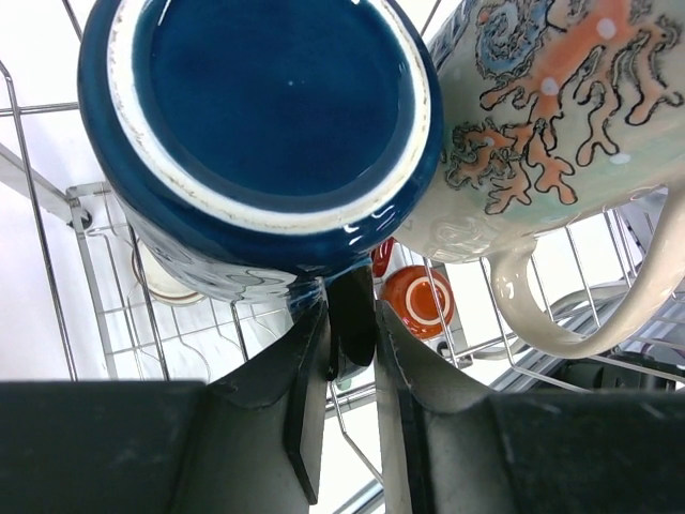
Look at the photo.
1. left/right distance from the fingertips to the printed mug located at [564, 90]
Right: 4.6 cm
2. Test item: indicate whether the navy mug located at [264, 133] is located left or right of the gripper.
Left
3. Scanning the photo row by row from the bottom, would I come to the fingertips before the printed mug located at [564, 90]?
Yes
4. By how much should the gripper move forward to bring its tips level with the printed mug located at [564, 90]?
0.5 cm
